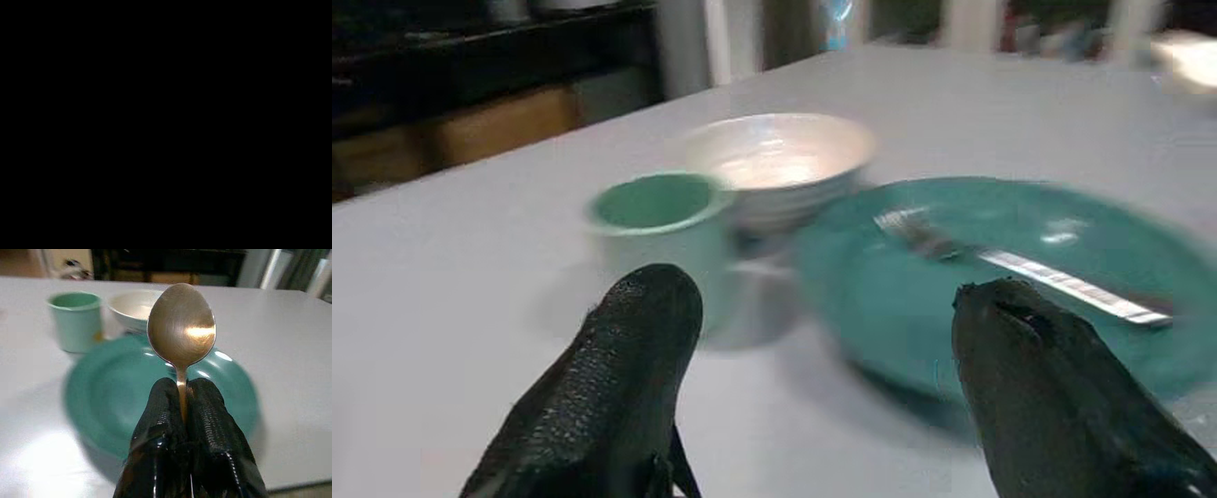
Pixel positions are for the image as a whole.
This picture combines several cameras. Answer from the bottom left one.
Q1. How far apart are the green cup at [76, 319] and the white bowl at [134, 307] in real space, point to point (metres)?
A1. approx 0.148 metres

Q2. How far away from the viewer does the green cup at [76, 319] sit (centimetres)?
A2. 30.3 centimetres from the camera.

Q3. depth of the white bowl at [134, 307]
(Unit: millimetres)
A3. Roughly 424 millimetres from the viewpoint.

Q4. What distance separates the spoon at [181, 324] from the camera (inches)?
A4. It's about 4.9 inches away.

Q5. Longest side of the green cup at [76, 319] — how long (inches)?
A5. I'd guess 4.1 inches.

